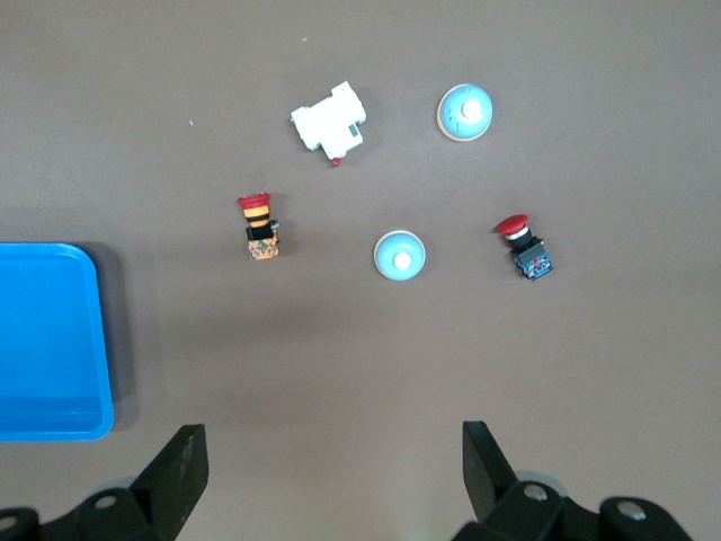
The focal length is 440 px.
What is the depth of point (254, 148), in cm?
52.7
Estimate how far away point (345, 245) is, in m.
0.552
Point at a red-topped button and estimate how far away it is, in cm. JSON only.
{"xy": [516, 222], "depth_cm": 52.4}
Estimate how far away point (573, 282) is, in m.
0.562
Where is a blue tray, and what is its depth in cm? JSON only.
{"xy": [56, 399], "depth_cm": 59.0}
